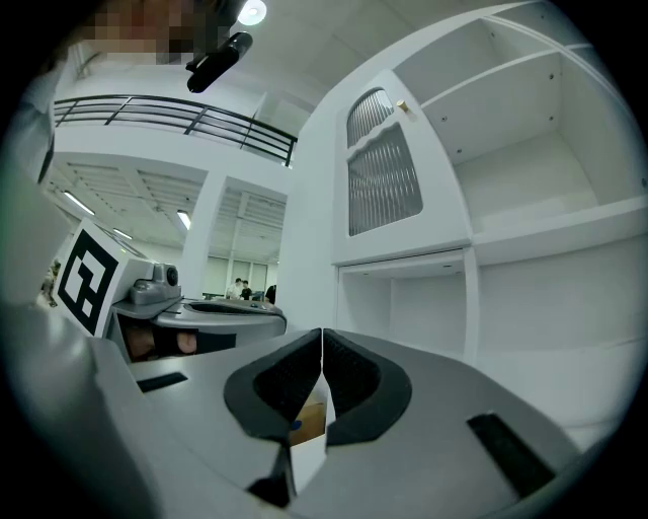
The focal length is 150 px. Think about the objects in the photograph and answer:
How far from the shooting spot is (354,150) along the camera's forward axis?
0.375 meters

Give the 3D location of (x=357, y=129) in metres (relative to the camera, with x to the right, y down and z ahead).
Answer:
(0.104, -0.395, 0.388)

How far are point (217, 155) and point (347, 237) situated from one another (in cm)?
198.8

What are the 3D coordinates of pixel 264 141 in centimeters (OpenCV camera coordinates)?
(-92.3, -178.9, 195.7)

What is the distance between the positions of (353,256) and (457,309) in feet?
0.986

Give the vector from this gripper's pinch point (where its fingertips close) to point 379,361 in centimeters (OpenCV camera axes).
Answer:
(3.3, -0.3, -4.3)

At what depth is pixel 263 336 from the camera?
0.096 m

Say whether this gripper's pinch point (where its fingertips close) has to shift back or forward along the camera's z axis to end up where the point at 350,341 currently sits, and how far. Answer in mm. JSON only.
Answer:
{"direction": "back", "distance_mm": 19}

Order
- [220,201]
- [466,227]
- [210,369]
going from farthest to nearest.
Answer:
[220,201], [466,227], [210,369]

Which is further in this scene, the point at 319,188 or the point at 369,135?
the point at 319,188

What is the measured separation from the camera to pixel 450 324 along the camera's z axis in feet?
1.005

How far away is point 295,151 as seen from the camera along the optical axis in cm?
217.5

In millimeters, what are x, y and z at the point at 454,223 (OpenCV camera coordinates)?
(176, -45, 169)

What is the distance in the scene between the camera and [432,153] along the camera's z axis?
198 mm

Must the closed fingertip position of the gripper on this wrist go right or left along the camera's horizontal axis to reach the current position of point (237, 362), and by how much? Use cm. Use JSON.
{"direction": "left", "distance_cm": 3.5}

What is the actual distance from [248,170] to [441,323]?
210.8 centimetres

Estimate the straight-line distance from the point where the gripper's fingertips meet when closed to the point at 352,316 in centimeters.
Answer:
28.6

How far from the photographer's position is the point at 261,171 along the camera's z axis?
166.6 centimetres

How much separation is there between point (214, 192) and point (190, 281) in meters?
0.924

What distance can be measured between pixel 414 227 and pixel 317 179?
1.151 meters

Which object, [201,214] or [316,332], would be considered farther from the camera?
[201,214]

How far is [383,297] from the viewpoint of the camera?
17.62 inches

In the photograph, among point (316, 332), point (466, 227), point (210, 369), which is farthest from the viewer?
point (466, 227)

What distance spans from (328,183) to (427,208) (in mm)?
929

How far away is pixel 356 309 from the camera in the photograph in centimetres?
37.7

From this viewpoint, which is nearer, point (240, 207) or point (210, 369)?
point (210, 369)

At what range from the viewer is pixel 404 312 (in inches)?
16.59
